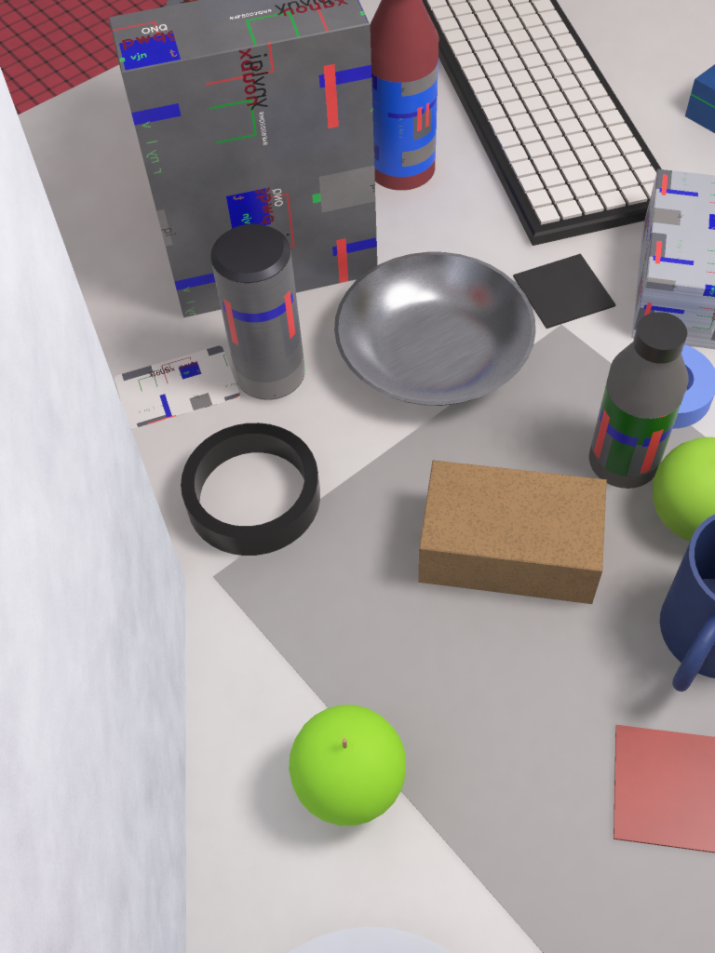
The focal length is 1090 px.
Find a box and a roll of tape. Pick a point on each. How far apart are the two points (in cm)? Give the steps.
Box: at (255, 132), depth: about 74.0 cm
Roll of tape: at (237, 446), depth: about 78.3 cm
Difference across the image: about 21.2 cm
Depth difference = 78.3 - 74.0 = 4.3 cm
Straight-line distance = sqrt(difference across the image^2 + depth difference^2) = sqrt(21.2^2 + 4.3^2) = 21.6 cm
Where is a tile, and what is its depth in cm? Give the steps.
Pixel: (563, 290)
Opposite edges: (530, 301), (598, 279)
Span in pixels = sqrt((598 - 530)^2 + (301 - 279)^2) = 71 px
True span: about 5.9 cm
Depth = focal length * true span / span in pixels = 1090 * 5.9 / 71 = 90.6 cm
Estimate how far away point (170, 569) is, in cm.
68.4
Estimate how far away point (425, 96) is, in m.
0.866
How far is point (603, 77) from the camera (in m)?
0.989
